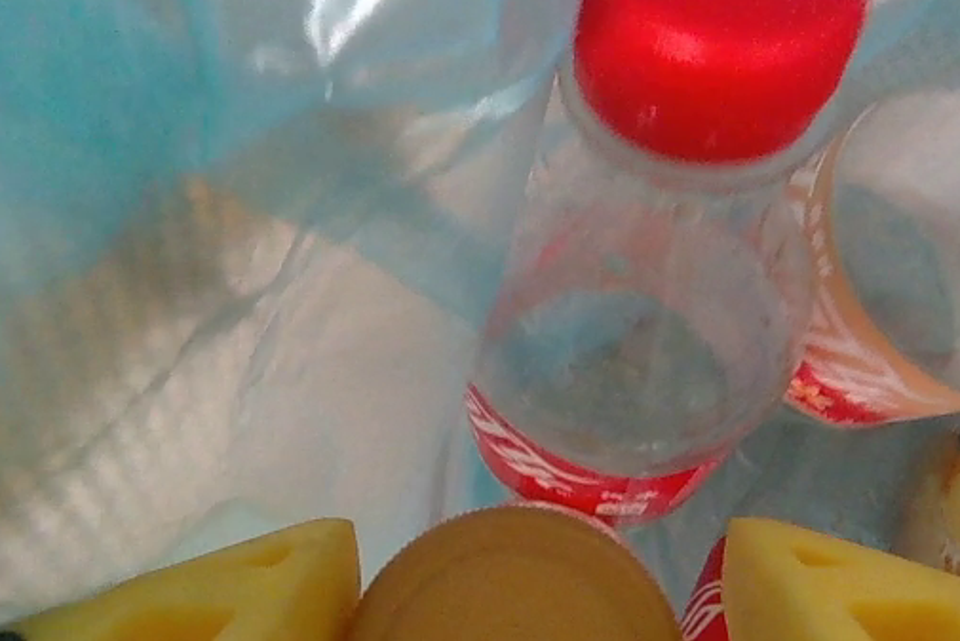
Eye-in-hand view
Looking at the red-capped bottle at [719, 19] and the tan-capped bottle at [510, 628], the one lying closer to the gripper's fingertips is the tan-capped bottle.
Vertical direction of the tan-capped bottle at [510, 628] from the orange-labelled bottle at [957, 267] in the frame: down
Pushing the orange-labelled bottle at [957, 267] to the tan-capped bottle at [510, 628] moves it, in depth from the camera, closer
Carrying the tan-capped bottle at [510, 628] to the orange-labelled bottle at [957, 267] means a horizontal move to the right in the frame.
